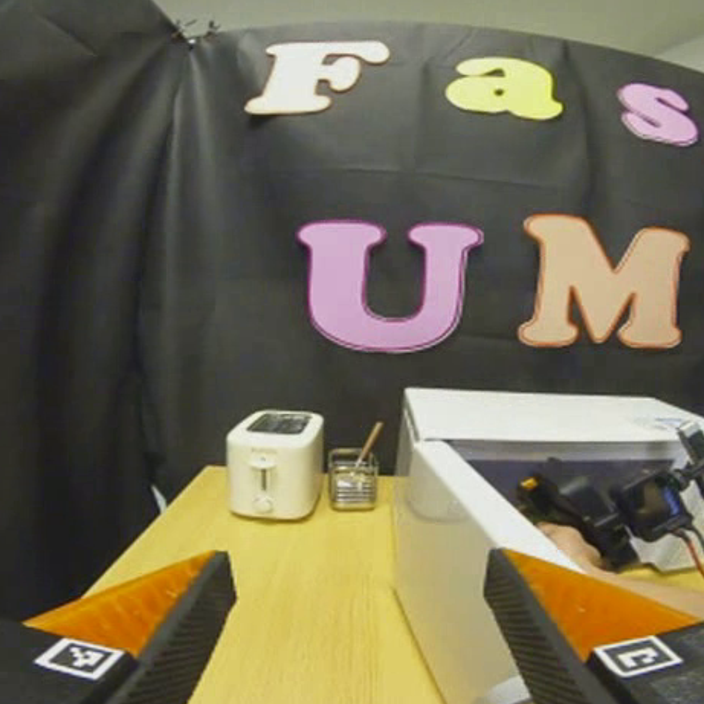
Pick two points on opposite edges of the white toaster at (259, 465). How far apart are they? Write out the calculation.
Actual size ≈ 13.4 cm
Edge pixels: (226, 465), (322, 465)
Size in the image = 322 - 226 = 96 px
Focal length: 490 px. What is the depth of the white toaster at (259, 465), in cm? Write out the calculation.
Distance = focal length · actual size / size in the image = 490 · 13.4 / 96 = 68.4 cm
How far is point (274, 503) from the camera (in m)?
0.647
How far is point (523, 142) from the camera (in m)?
0.735
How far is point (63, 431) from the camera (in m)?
0.696
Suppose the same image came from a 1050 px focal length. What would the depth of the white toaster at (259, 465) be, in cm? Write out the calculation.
Distance = focal length · actual size / size in the image = 1050 · 13.4 / 96 = 146.6 cm
